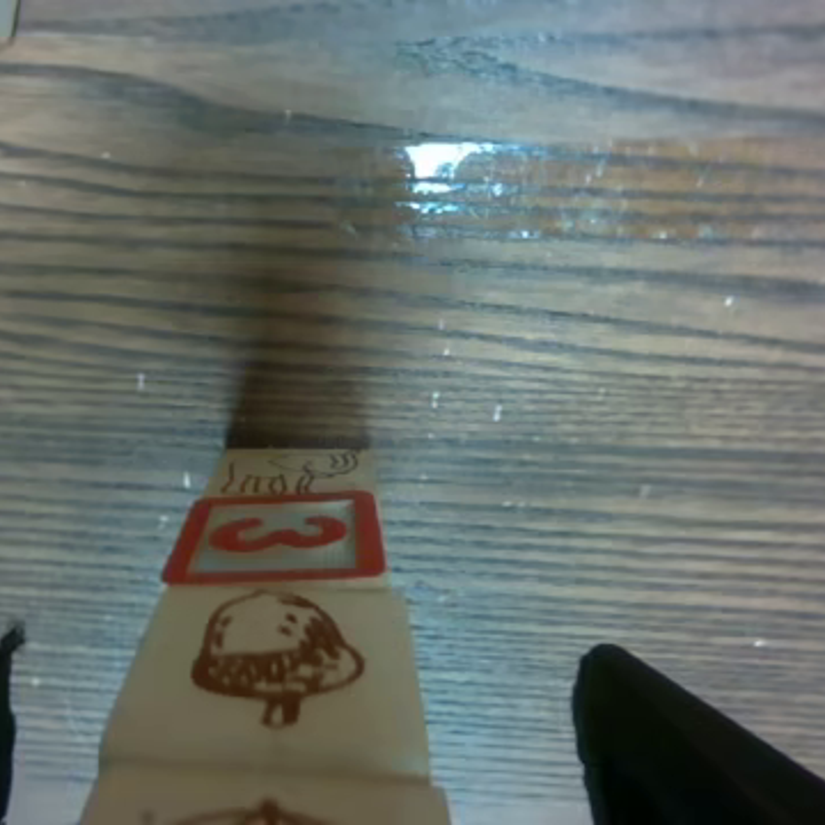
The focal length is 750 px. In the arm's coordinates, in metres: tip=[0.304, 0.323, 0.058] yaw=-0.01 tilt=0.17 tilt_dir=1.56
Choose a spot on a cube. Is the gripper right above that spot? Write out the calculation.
Cube: pixel (269, 679)
Going straight down, the gripper lands at: (312, 498)
Gap right in the picture ≈ -0.005 m
Gap up in the picture ≈ 0.012 m, ignoring height (the point only appears below the landing spot because of the viewpoint)
Picture right, in the arm's axes = (cos(yaw), sin(yaw)) = (cos(-0.01), sin(-0.01)) = (1.000, -0.010)
Picture up, in the arm's axes = (-sin(yaw), cos(yaw)) = (0.010, 1.000)
Move = gap right * picture right + gap up * picture up = -0.005 * (1.000, -0.010) + 0.012 * (0.010, 1.000) = (-0.005, 0.012) m
New position = tip + move = (0.304, 0.323) + (-0.005, 0.012) = (0.299, 0.335) m
Length of the move = sqrt((-0.005)^2 + 0.012^2) = 0.013 m
Lined up (within 0.02 m)? 0.013 < 0.02, so yes
